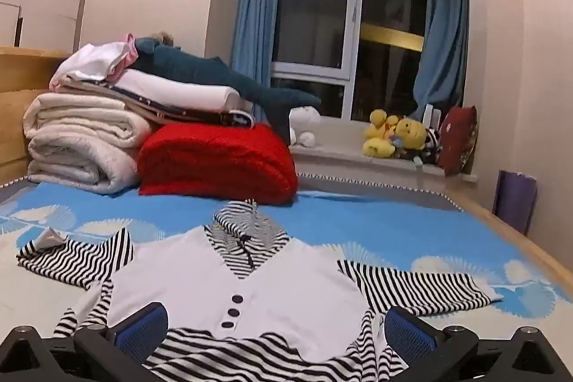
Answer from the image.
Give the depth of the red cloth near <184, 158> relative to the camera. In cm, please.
110.9

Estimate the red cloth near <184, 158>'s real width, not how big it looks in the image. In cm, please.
24.8

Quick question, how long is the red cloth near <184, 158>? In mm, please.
552

